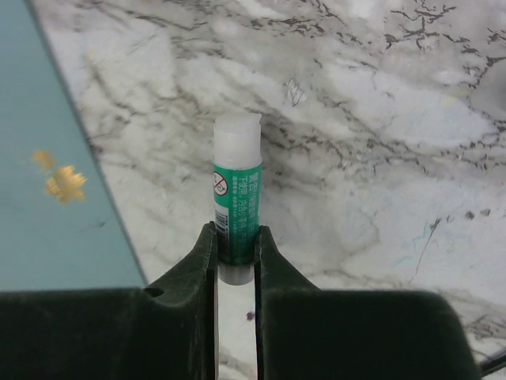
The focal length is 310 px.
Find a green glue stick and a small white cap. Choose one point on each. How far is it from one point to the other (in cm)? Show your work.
Green glue stick: at (238, 158), depth ≈ 11.2 cm
Small white cap: at (238, 131), depth ≈ 10.9 cm
Difference in the image plane ≈ 0.9 cm
Depth difference = 11.2 - 10.9 = 0.3 cm
Straight-line distance = sqrt(difference in the image plane^2 + depth difference^2) = sqrt(0.9^2 + 0.3^2) = 0.9 cm
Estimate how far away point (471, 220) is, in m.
0.16
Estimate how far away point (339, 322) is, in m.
0.03
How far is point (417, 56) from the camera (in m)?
0.13
